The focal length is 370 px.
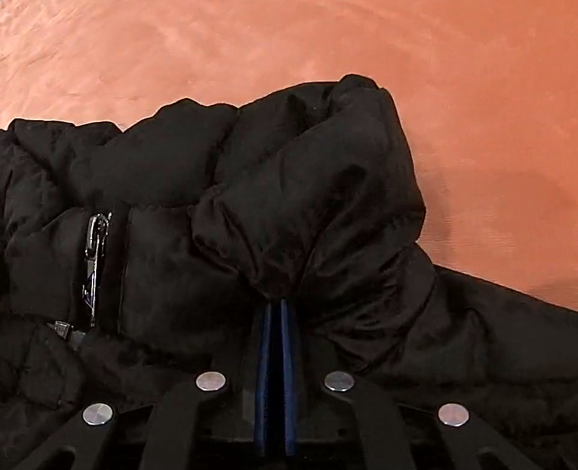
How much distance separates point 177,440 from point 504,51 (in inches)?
9.53

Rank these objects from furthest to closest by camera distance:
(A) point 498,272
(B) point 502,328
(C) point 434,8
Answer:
(C) point 434,8
(A) point 498,272
(B) point 502,328

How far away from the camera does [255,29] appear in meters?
0.212

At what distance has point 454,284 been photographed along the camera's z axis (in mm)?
113

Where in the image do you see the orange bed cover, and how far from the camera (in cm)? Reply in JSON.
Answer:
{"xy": [397, 24], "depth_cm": 19.4}

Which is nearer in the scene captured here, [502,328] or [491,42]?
[502,328]

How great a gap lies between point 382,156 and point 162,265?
7.7 centimetres

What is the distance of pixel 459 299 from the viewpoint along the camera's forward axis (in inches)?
4.37

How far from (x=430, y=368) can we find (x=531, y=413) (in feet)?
0.133

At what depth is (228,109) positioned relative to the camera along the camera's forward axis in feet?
0.481

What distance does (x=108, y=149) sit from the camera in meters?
0.142

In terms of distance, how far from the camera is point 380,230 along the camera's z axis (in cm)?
11.1

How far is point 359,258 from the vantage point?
0.109 metres

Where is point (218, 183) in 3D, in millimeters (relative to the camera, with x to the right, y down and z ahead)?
(-25, -18, 127)

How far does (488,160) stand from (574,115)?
75 mm

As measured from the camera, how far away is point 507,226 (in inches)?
5.26

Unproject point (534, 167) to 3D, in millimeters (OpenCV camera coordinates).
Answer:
(116, -30, 142)

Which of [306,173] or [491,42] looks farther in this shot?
[491,42]
